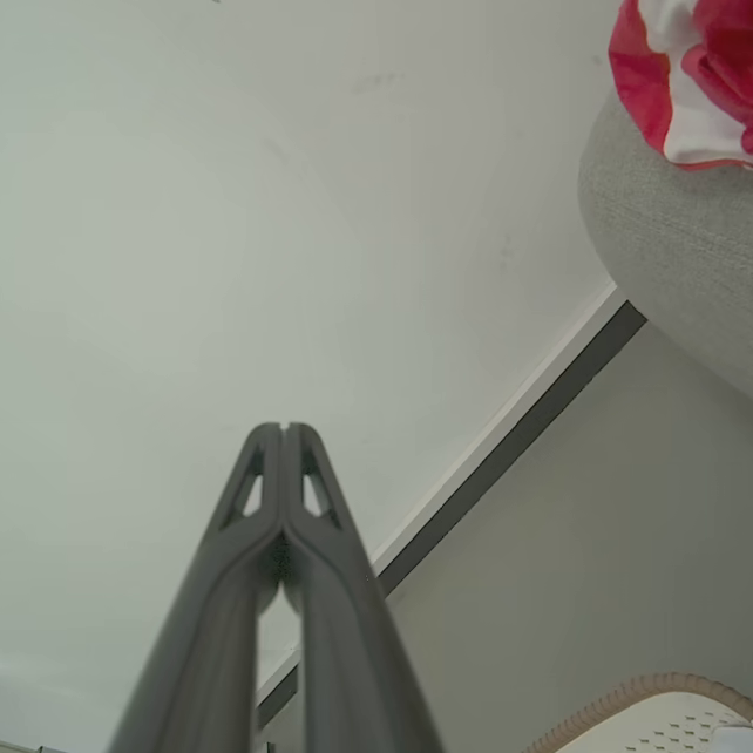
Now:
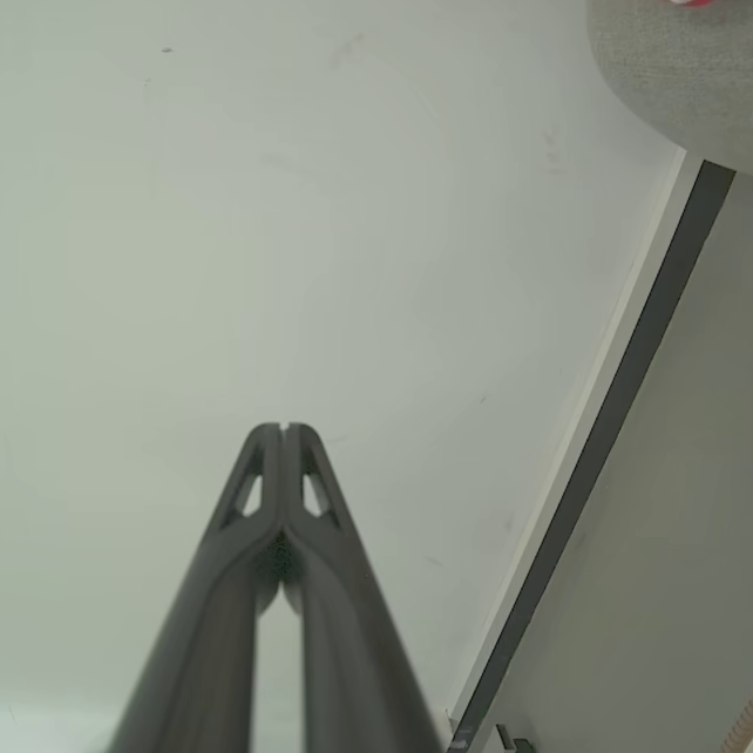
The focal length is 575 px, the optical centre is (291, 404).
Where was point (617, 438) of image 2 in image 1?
[469, 513]
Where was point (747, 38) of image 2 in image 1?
[707, 211]
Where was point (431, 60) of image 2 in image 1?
[444, 122]
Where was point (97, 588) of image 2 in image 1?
out of view
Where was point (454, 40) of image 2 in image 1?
[470, 114]
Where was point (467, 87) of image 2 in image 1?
[464, 159]
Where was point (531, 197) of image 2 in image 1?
[479, 278]
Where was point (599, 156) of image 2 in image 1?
[545, 267]
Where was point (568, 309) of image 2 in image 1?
[471, 386]
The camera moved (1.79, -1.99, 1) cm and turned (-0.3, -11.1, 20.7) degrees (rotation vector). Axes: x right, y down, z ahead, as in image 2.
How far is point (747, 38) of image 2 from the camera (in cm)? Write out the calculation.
Match in image 1: (707, 211)
Lens distortion: too large to triangulate
Depth ≈ 20.5 cm
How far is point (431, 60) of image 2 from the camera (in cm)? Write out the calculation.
Match in image 1: (444, 122)
Lens distortion: small
Without the rotation = (444, 122) rotated by (0.3, 11.1, -20.7) degrees = (448, 44)
Parallax in x = 448 - 431 = 17 px
Pixels from centre = 448 - 291 = 157 px
Depth = (focal length × move right - pixels from centre × move ahead) / parallax = (575 × 1.79 - 157 × 1) / 17 = (1029.25 - 157) / 17 = 872.25 / 17 = 51.3 cm
